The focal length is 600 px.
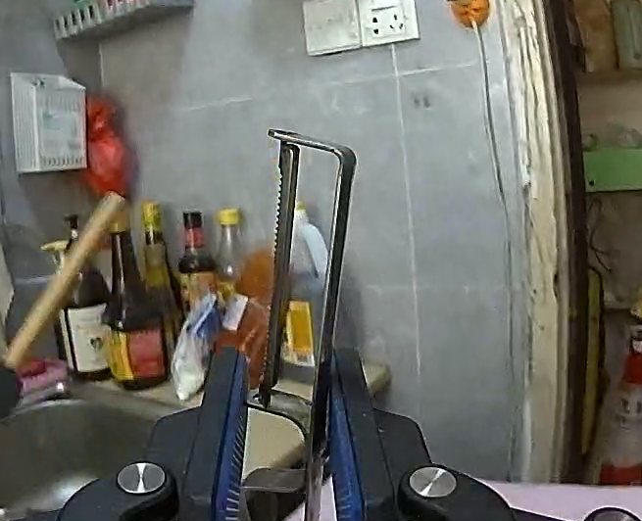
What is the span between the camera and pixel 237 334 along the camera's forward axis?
821 millimetres

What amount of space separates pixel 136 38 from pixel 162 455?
105.6 cm

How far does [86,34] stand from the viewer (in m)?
0.97

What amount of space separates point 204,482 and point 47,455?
0.85 metres

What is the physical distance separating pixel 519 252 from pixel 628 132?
1.36 m

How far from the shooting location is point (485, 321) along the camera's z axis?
2.650 ft

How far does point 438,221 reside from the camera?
2.668 ft

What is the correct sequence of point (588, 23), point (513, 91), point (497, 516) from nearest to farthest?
1. point (497, 516)
2. point (513, 91)
3. point (588, 23)

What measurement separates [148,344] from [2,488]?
0.30m

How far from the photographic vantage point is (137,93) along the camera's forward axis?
3.357 feet

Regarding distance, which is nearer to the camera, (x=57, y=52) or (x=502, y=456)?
(x=502, y=456)

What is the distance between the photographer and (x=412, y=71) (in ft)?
2.59

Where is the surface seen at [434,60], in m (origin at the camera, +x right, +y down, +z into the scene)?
(0.156, -0.267, 0.772)

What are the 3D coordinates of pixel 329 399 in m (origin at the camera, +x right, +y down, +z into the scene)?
(0.002, 0.026, 0.111)

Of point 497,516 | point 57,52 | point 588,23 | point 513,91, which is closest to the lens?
point 497,516

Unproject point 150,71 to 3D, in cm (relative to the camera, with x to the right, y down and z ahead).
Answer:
(-30.0, -33.2, 100.0)

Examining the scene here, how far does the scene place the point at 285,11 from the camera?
33.69 inches

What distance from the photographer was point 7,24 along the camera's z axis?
862mm

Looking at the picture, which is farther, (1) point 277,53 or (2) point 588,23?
(2) point 588,23

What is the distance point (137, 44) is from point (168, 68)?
92 mm

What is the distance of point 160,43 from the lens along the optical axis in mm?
977

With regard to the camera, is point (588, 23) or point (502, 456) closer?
point (502, 456)

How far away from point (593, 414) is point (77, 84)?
5.490 feet
